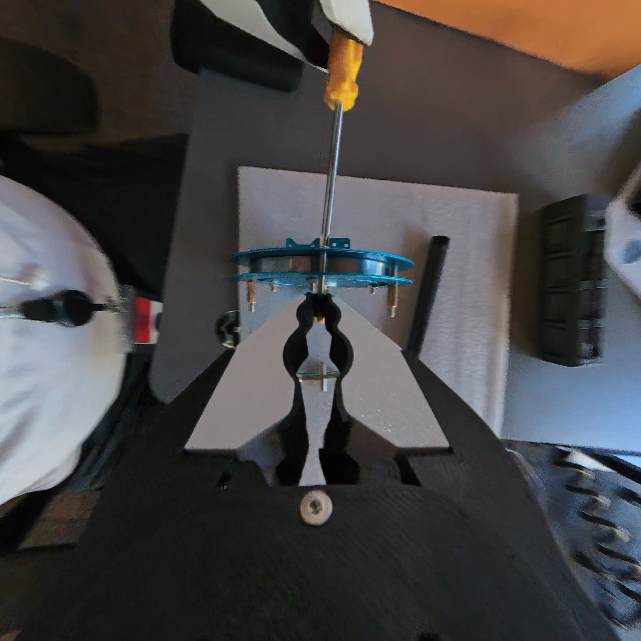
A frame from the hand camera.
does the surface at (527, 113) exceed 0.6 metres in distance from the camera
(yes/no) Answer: No
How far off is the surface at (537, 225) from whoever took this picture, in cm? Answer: I'd say 29.1 centimetres.
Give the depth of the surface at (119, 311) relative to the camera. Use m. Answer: About 0.292 metres from the camera.
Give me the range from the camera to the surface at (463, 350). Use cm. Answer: The surface at (463, 350) sits about 28.4 centimetres away.
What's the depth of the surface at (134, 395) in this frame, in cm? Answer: Looks like 34.6 centimetres.
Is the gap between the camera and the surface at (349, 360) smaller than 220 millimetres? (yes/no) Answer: Yes
